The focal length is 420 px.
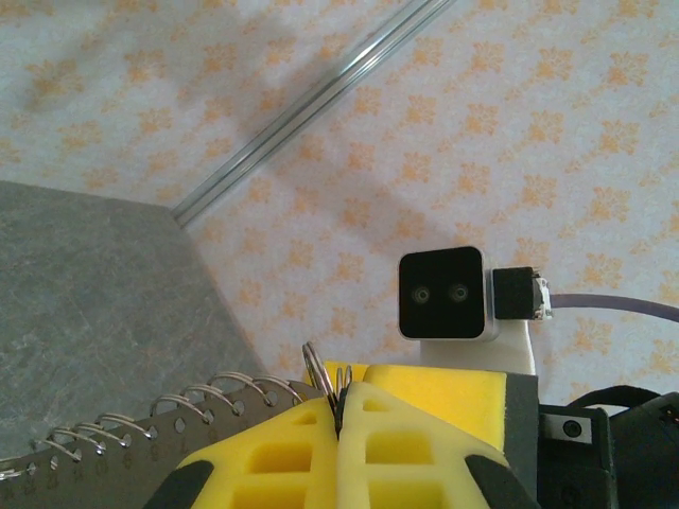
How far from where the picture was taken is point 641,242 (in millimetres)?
570

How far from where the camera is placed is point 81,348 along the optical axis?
45.6 cm

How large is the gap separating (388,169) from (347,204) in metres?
0.09

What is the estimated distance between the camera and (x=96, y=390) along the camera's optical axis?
0.44 m

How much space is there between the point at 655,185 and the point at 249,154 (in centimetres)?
62.4

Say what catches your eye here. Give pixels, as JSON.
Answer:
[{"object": "grey metal strip", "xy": [127, 450]}, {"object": "thin metal keyring", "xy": [314, 367]}]

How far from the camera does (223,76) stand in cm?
57.3

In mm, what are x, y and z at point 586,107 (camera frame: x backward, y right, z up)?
(-594, 362, 213)

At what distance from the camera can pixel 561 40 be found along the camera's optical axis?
60.5 centimetres

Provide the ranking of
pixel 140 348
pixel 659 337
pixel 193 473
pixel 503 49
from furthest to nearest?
pixel 503 49, pixel 659 337, pixel 140 348, pixel 193 473

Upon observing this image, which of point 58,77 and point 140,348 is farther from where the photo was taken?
point 140,348

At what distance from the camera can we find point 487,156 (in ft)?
2.10

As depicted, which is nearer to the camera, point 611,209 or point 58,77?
point 58,77

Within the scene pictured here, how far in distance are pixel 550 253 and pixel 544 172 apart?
12.1 cm

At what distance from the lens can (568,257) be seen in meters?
0.60

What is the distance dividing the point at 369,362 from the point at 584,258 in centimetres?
36.1

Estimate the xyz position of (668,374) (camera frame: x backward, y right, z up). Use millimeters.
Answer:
(-558, 452, -161)

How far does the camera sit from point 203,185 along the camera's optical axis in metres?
0.77
